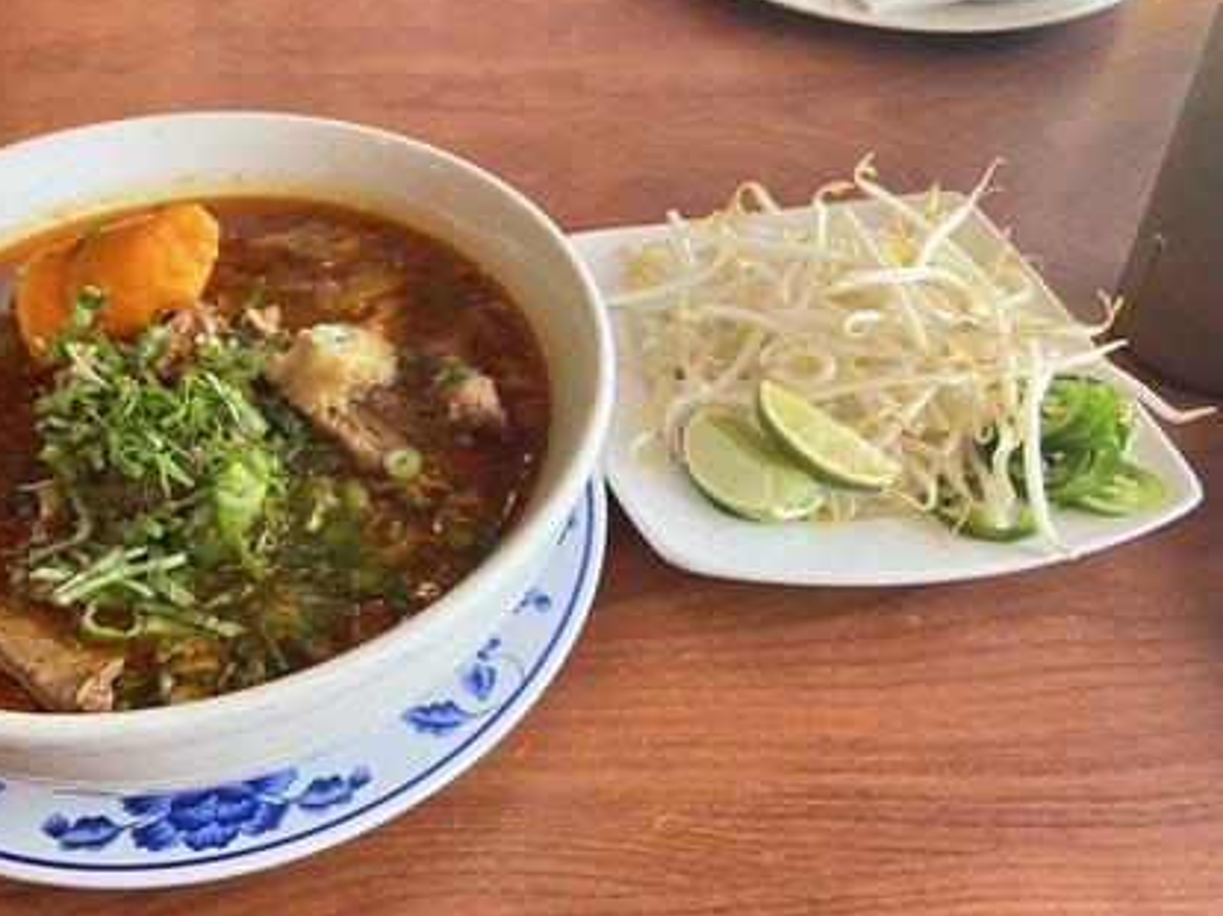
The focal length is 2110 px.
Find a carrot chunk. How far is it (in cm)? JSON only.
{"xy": [122, 272], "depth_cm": 56.1}
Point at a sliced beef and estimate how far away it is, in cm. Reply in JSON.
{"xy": [39, 655], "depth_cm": 49.4}
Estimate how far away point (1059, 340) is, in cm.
61.5
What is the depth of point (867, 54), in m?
0.791
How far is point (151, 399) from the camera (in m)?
0.528
